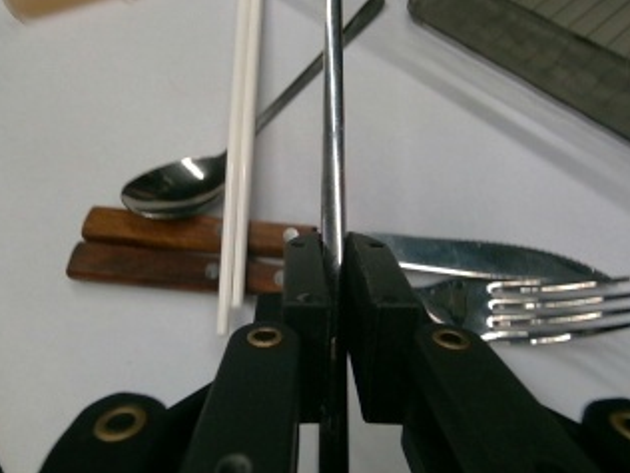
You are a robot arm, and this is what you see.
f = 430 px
Of the two, the point at (292, 206) and the point at (162, 368), which one is farther back? Return JSON.

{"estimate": "point at (292, 206)"}

depth from camera for the wood-handled knife @ (176, 230)
(Unit: meters) Return JSON.

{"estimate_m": 0.170}

farther from camera: the metal spoon @ (172, 184) or the point at (373, 276)? Return JSON.

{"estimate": "metal spoon @ (172, 184)"}

How far from the camera would you say the point at (533, 272) is? (Unit: meters) Return JSON.

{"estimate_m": 0.163}

The metal spoon @ (172, 184) and the wood-handled knife @ (176, 230): distance? (Unit: meters) Return JSON.

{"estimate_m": 0.018}

What's the depth to the point at (547, 204)? (Unit: meters) Return JSON.

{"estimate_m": 0.181}

depth check: the point at (236, 186) beyond the point at (196, 26)? Return JSON.

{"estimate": false}

Estimate how far the point at (196, 26) lies from the point at (236, 186) in the physical scene. (Unit: meters) Return JSON.

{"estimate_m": 0.131}

